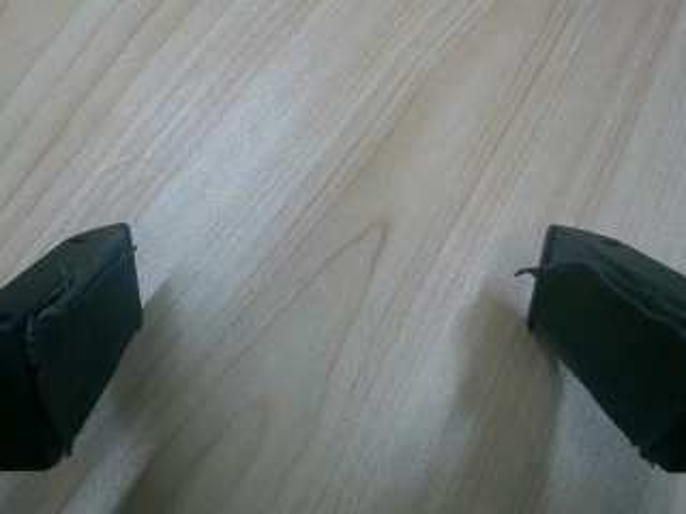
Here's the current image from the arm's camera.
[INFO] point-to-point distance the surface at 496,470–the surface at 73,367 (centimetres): 7.8
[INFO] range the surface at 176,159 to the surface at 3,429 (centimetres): 7.4
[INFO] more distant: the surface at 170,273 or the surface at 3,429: surface at 170,273
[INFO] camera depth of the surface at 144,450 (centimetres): 8.6
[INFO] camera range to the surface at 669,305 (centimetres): 6.6
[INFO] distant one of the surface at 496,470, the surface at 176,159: surface at 176,159
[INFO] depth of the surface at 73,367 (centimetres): 6.5
